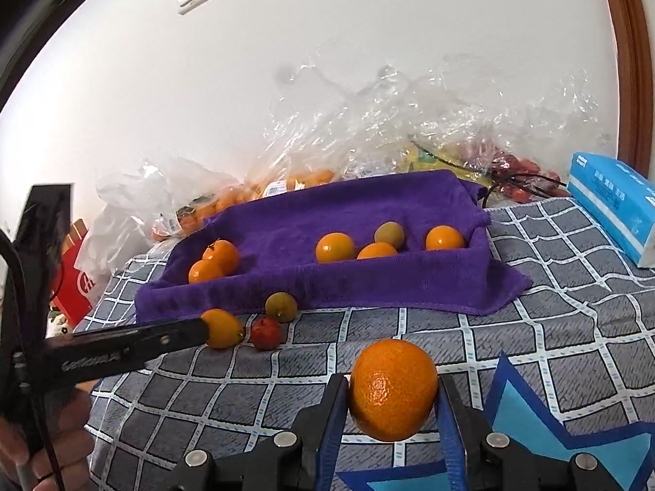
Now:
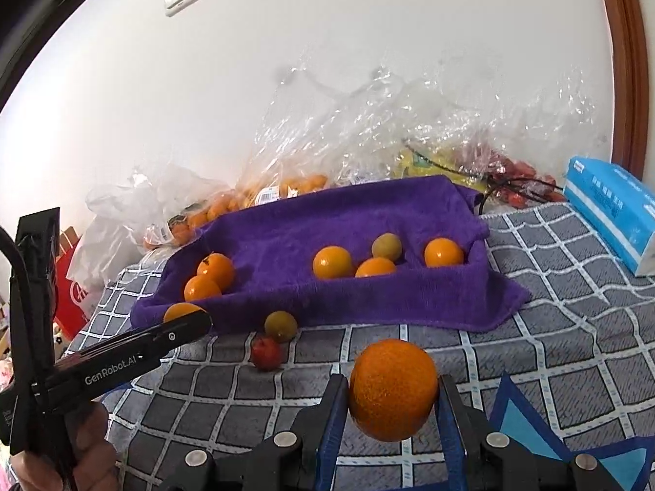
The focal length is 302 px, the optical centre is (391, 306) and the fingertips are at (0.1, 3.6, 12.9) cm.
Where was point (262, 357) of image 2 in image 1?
[261, 337]
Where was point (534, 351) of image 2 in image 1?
[533, 333]
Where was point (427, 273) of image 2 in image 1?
[427, 256]
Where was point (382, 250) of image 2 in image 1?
[384, 237]
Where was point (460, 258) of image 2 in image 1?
[461, 243]
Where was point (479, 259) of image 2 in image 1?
[480, 244]
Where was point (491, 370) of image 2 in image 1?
[489, 350]
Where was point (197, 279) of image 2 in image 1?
[202, 263]
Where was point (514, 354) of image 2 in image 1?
[513, 335]
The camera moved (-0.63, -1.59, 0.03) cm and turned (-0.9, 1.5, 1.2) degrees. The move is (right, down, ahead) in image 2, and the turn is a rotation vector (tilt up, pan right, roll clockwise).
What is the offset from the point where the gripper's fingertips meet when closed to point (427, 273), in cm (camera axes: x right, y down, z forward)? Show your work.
Same point in image 1: (427, 256)
Lens distortion: small
Corrected for the turn = (427, 256) rotated by (0.9, -1.5, -1.2) degrees = (418, 251)
Disparity in y = 251 - 273 = -22 px
Pixels from centre = 251 - 306 = -55 px
Depth = (focal length * move down - pixels from centre * move ahead) / disparity = (302 * (-1.59) - (-55) * 0.03) / (-22) = (-480.18 - (-1.65)) / (-22) = -478.53 / (-22) = 21.8 cm
Right of the camera = (x - centre x) * depth / focal length = (427 - 391) * 21.8 / 302 = 2.6 cm
Down from the camera = (y - centre y) * depth / focal length = (273 - 306) * 21.8 / 302 = -2.4 cm
From the fingertips = (right, down, depth) - fingertips = (2.6, -2.4, 21.8) - (0.1, 3.6, 12.9) = (2.5, -6.0, 8.9) cm
Is that point where the fingertips would close? no
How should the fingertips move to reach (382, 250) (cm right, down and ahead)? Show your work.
Same point in image 1: (384, 237)
Lens distortion: small
Corrected for the turn = (384, 237) rotated by (0.9, -1.5, -1.2) degrees = (375, 232)
Disparity in y = 232 - 250 = -18 px
Pixels from centre = 232 - 306 = -74 px
Depth = (focal length * move down - pixels from centre * move ahead) / disparity = (302 * (-1.59) - (-74) * 0.03) / (-18) = (-480.18 - (-2.22)) / (-18) = -477.96 / (-18) = 26.6 cm
Right of the camera = (x - centre x) * depth / focal length = (382 - 391) * 26.6 / 302 = -0.8 cm
Down from the camera = (y - centre y) * depth / focal length = (250 - 306) * 26.6 / 302 = -4.9 cm
From the fingertips = (right, down, depth) - fingertips = (-0.8, -4.9, 26.6) - (0.1, 3.6, 12.9) = (-0.9, -8.5, 13.7) cm
Is that point where the fingertips would close? no
